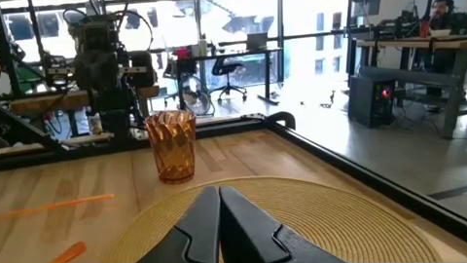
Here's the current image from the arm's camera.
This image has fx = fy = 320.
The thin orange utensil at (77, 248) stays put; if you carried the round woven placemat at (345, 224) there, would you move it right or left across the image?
left
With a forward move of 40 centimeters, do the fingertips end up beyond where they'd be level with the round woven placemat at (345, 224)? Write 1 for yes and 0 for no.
1
